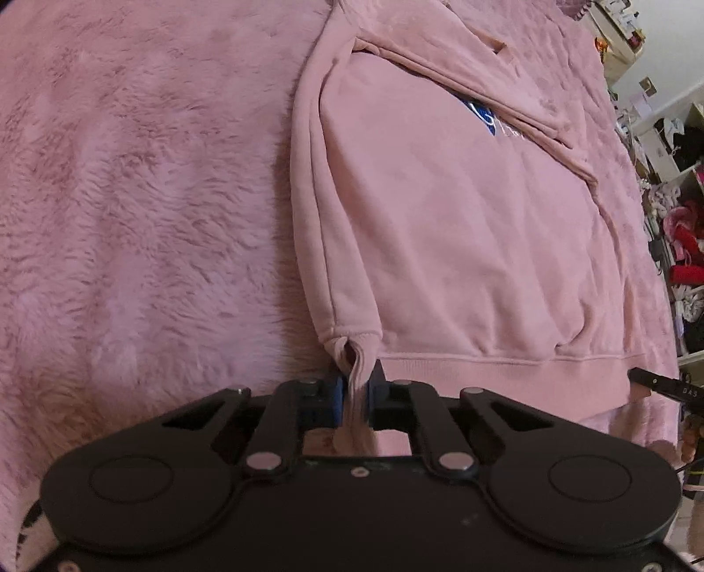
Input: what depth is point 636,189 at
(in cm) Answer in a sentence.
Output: Point 636,189 is at a depth of 62.0 centimetres.
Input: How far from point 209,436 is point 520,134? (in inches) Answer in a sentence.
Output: The direct distance between point 520,134 and point 209,436 works out to 17.9 inches.
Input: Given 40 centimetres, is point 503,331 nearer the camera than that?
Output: Yep
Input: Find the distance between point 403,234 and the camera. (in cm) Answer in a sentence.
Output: The range from the camera to point 403,234 is 20.2 centimetres.
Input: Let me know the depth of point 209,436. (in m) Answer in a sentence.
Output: From where the picture was taken, point 209,436 is about 0.068 metres away.
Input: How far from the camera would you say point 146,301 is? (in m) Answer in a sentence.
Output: The estimated depth of point 146,301 from the camera is 0.136 metres.
